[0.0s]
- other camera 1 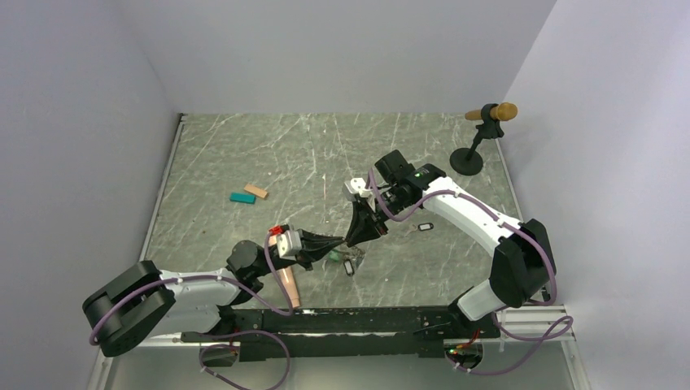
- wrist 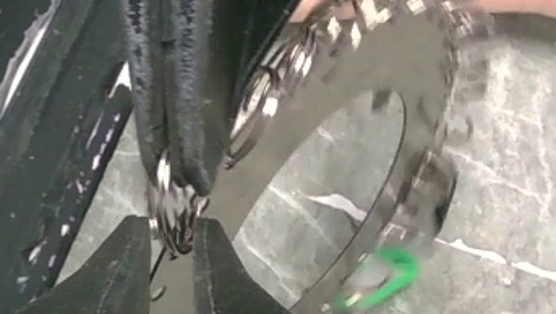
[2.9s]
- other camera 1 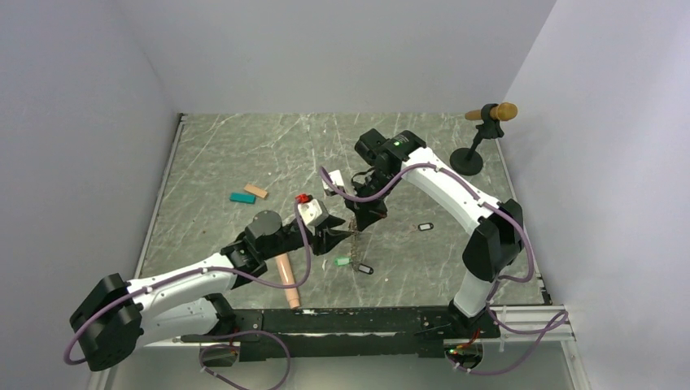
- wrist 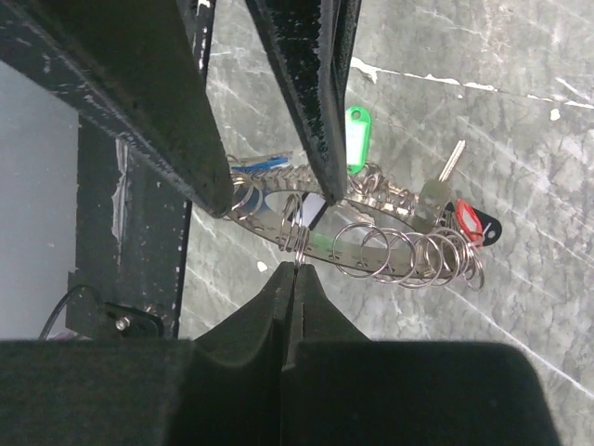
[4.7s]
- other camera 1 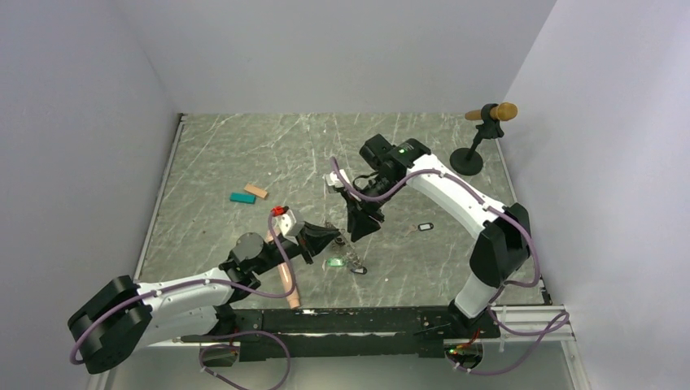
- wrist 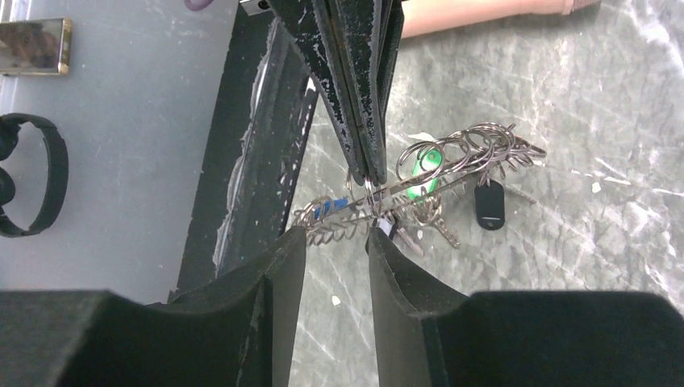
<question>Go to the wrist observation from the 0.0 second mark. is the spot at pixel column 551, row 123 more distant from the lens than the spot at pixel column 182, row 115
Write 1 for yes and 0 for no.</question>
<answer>1</answer>
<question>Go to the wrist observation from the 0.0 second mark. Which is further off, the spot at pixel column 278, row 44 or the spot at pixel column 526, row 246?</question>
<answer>The spot at pixel column 526, row 246, it's more distant.</answer>
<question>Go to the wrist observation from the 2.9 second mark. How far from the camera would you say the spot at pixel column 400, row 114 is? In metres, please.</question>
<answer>It's about 0.286 m away.</answer>
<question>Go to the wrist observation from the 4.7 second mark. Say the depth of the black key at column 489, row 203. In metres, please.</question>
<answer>The black key at column 489, row 203 sits about 0.287 m away.</answer>
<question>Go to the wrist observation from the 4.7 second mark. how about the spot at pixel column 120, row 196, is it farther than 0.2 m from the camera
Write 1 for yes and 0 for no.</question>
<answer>1</answer>
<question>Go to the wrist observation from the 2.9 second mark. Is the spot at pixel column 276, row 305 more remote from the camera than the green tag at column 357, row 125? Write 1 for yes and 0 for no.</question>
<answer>0</answer>
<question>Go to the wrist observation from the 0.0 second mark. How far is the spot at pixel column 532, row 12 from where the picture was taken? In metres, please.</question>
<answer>Estimated at 0.334 m.</answer>
